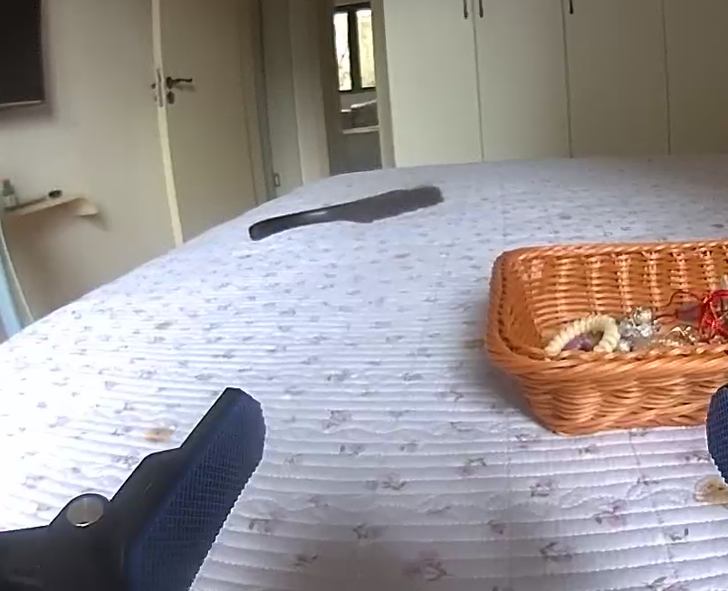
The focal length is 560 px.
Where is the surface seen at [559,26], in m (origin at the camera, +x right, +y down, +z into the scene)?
(0.727, -1.047, 1.889)

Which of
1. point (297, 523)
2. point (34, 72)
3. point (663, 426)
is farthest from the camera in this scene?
point (34, 72)

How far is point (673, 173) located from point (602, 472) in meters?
1.048

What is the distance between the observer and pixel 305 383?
0.385 meters

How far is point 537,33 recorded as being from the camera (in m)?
1.922

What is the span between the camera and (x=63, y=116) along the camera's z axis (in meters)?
1.776

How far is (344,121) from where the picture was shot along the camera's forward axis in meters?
4.503

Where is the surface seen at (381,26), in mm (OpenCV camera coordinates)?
(37, -1113, 2143)

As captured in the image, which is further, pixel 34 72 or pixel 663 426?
pixel 34 72

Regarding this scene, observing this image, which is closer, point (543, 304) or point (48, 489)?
point (48, 489)

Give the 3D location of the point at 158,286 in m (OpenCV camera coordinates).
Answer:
(-0.257, -0.006, 0.662)

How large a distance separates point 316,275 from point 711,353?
1.500ft

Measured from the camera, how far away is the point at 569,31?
1885mm

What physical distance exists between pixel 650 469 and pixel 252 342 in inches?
12.85

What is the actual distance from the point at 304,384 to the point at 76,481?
17.2 centimetres

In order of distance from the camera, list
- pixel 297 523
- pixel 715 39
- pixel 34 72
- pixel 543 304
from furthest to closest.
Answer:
pixel 715 39 → pixel 34 72 → pixel 543 304 → pixel 297 523

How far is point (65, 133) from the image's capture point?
5.888ft

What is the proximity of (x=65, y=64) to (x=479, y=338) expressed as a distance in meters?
2.000

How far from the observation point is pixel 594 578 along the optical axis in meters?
0.187

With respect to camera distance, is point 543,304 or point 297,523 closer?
point 297,523

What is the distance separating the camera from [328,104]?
4092 mm

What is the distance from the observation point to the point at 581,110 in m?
1.979

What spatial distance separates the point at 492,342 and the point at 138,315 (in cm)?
42.0
